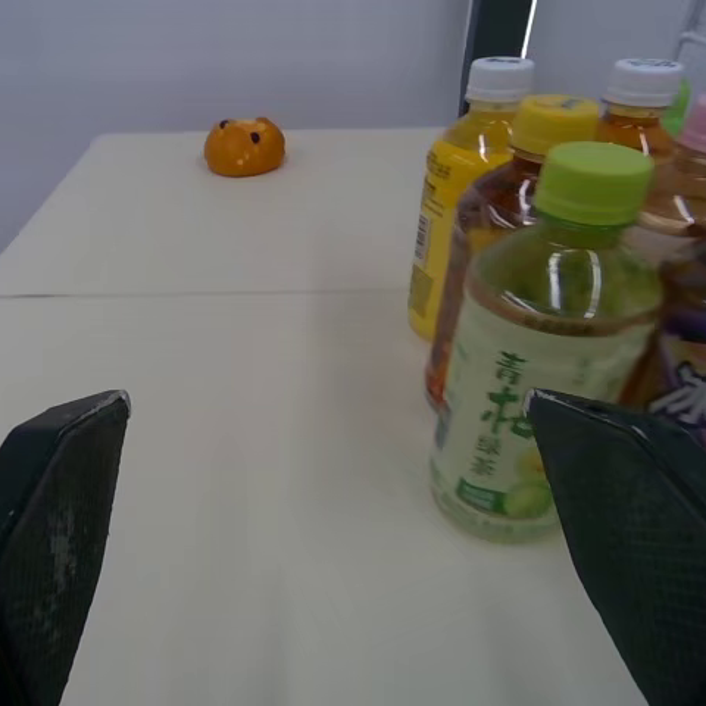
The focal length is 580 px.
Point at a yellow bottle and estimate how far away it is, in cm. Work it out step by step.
Location: (472, 146)
Edges: (409, 294), (511, 58)
Span in the image = sqrt((511 - 409)^2 + (294 - 58)^2) = 257 px
True span: about 13.9 cm
Distance = focal length * true span / span in the image = 580 * 13.9 / 257 = 31.4 cm
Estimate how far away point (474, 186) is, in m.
0.249
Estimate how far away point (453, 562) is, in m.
0.237
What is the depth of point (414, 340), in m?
0.362
